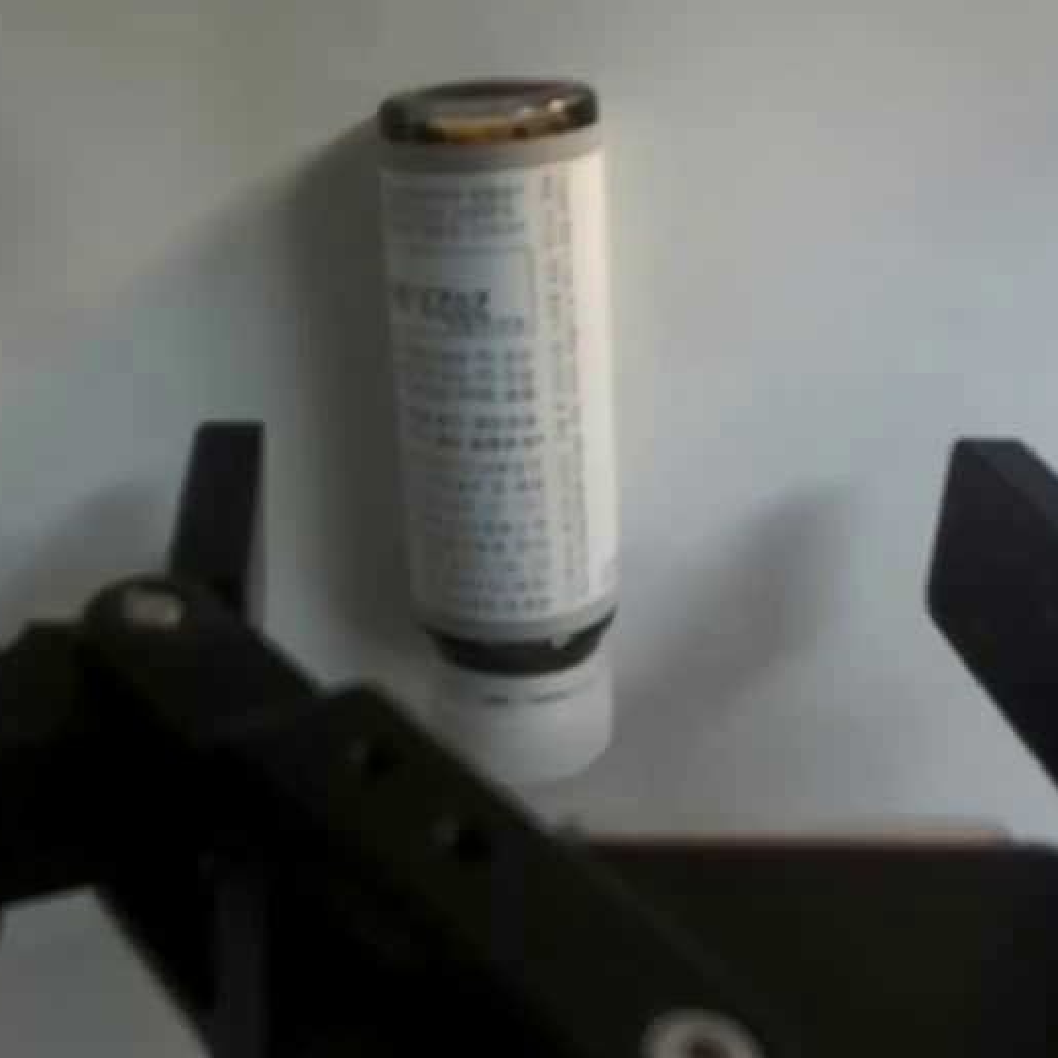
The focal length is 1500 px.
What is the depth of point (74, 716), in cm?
11.4
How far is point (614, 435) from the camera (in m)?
0.163
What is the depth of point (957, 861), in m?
0.095
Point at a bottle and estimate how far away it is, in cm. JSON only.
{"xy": [510, 386], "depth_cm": 15.1}
